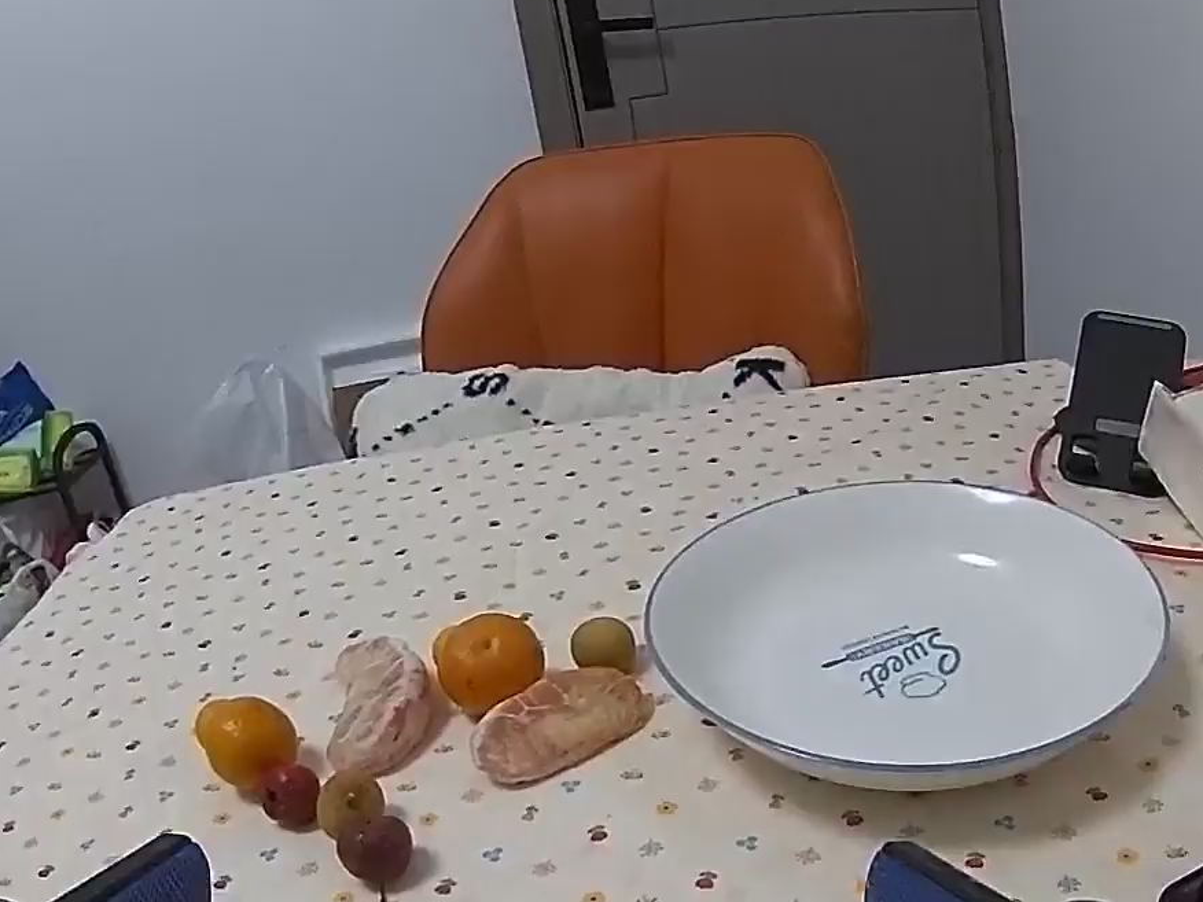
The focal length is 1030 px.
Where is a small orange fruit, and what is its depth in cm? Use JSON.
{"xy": [490, 656], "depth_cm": 41.1}
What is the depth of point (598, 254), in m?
1.008
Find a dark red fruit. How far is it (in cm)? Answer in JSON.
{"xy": [284, 787], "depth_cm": 38.0}
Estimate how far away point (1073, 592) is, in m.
0.385
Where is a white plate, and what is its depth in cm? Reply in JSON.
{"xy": [896, 632], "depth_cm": 41.5}
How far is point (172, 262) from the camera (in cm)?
185.8
